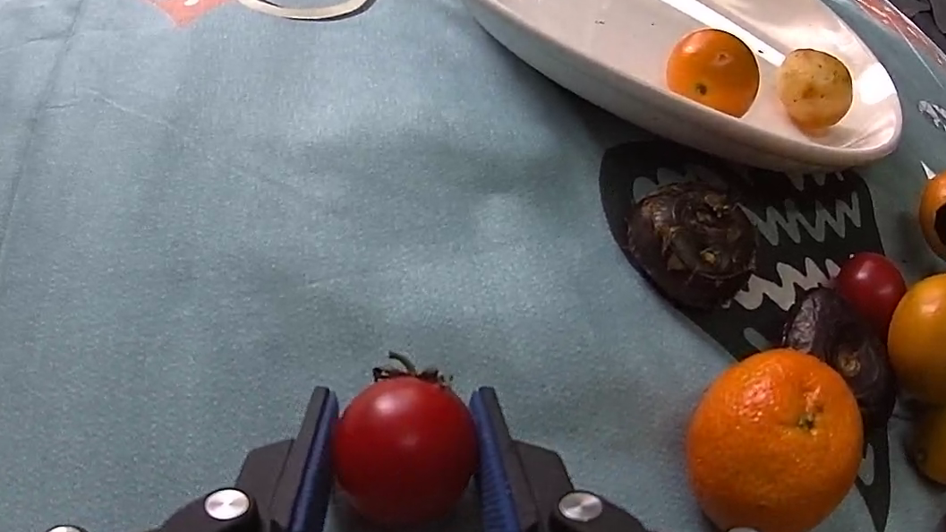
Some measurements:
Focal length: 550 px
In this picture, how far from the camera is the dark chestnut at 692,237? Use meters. 0.144 m
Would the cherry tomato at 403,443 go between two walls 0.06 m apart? yes
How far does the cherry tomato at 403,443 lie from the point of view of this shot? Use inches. 3.9 in
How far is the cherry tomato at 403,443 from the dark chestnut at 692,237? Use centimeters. 10.3 cm
